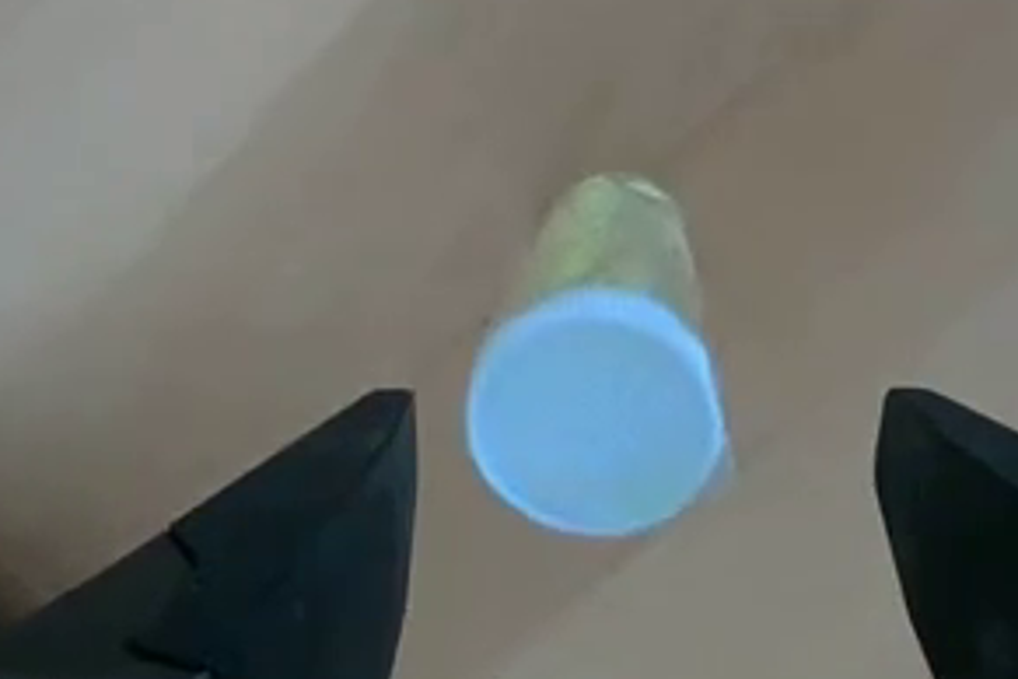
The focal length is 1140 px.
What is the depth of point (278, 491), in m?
0.081
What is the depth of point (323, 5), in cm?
16.9
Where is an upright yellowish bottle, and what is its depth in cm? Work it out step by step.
Location: (599, 386)
Opposite edges: (477, 357), (711, 357)
Apparent span = 711 - 477 = 234 px
Real span ~ 2.4 cm
Depth = focal length * real span / apparent span = 1140 * 2.4 / 234 = 11.7 cm
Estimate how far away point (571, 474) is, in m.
0.121
